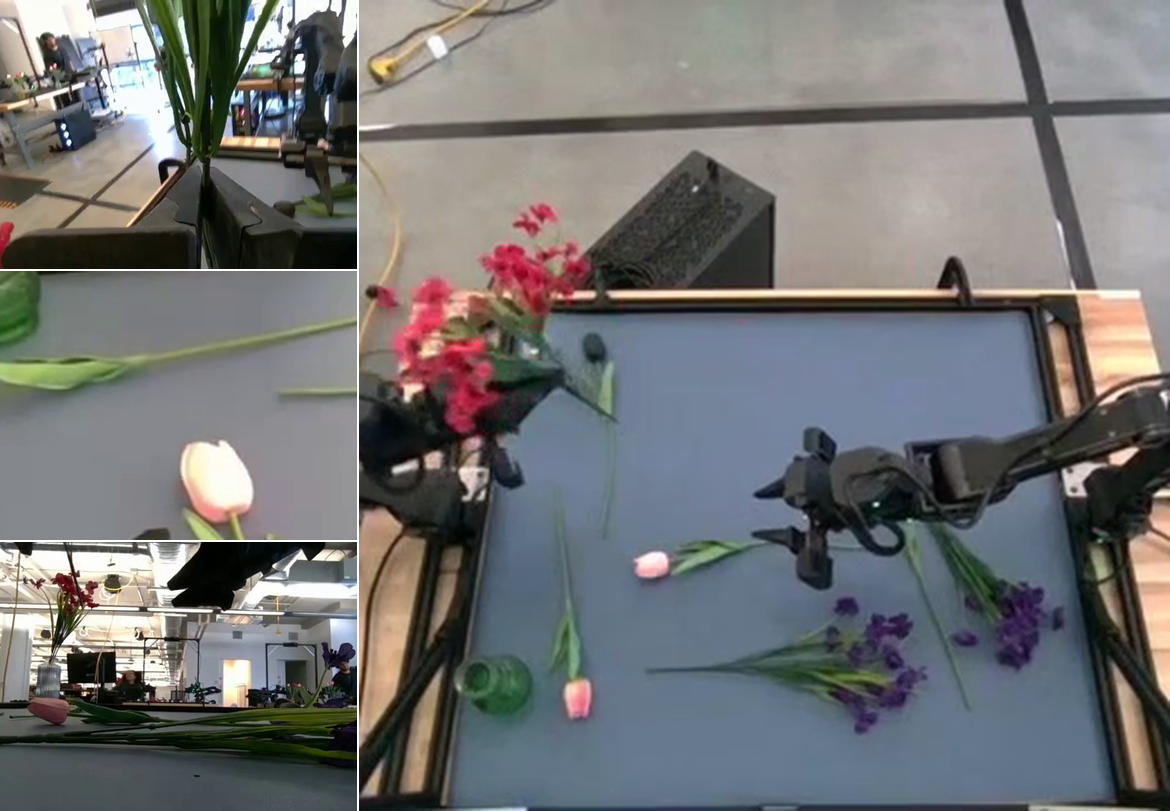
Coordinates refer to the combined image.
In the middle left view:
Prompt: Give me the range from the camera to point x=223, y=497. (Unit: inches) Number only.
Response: 12.2

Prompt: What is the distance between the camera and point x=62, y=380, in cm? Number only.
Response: 40.2

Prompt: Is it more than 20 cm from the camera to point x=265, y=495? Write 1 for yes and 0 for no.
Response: 1

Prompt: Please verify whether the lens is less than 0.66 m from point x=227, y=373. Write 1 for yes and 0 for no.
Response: 1

